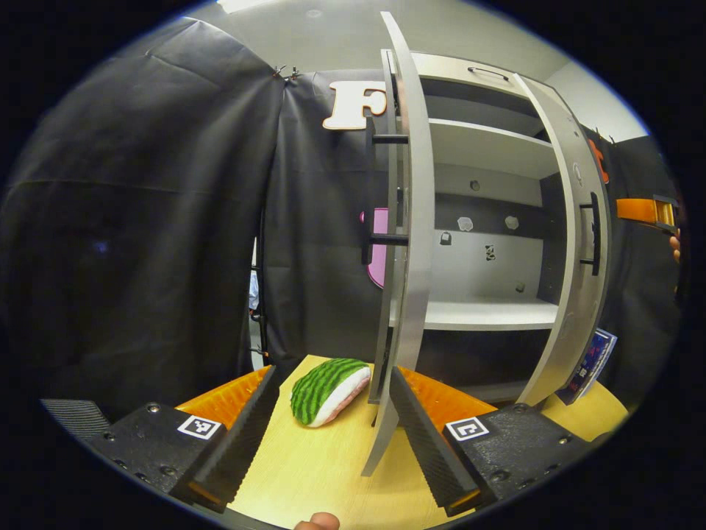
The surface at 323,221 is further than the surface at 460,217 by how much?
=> approximately 4.3in
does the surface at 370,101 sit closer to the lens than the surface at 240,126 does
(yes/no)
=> no
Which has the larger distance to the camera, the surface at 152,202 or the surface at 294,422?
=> the surface at 294,422
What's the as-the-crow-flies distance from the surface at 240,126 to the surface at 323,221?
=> approximately 16.3in
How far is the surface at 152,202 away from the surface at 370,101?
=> approximately 28.2in
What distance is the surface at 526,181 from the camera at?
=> approximately 21.5in
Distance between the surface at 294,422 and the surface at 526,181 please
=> approximately 38.4in
